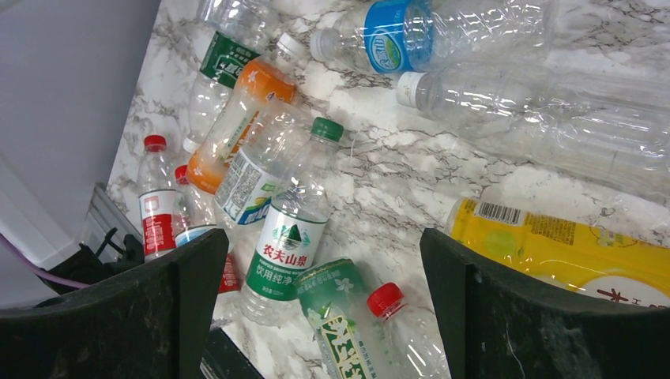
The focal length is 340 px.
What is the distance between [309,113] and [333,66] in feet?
0.20

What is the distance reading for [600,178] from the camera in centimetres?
24.9

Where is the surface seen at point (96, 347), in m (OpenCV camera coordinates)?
(-0.048, 0.031, 0.068)

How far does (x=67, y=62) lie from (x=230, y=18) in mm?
360

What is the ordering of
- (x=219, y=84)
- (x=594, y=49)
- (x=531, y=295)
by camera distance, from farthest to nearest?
1. (x=219, y=84)
2. (x=594, y=49)
3. (x=531, y=295)

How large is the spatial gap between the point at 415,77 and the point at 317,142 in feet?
0.43

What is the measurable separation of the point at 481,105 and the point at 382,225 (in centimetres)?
14.5

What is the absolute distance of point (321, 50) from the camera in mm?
353

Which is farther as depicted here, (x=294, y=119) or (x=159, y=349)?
(x=294, y=119)

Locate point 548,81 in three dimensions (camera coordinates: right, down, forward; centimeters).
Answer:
(16.9, -8.8, 27.2)

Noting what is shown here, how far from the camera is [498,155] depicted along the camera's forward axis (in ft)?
0.95

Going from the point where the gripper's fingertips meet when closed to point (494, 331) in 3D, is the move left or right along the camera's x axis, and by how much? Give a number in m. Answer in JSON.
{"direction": "right", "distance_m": 0.045}

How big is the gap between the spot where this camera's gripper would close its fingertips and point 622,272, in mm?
177

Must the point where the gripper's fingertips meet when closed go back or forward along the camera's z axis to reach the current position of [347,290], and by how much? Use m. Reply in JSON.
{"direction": "forward", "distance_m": 0.158}

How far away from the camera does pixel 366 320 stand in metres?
0.30

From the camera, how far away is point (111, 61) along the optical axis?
2.159 ft

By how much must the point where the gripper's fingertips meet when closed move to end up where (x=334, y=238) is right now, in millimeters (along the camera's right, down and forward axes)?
(4, 33, 229)

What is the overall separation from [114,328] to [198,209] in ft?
1.46

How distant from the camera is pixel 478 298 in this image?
0.09 meters

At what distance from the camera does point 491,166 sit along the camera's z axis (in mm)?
292

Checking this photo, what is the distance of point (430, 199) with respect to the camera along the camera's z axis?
321 millimetres

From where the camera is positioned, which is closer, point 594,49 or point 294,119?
point 594,49

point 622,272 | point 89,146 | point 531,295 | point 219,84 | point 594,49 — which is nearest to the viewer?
point 531,295

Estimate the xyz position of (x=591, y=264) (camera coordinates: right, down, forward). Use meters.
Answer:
(0.150, 0.043, 0.199)

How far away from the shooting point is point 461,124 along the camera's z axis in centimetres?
30.9

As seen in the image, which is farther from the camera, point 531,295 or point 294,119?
point 294,119

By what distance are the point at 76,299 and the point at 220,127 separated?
0.36 metres
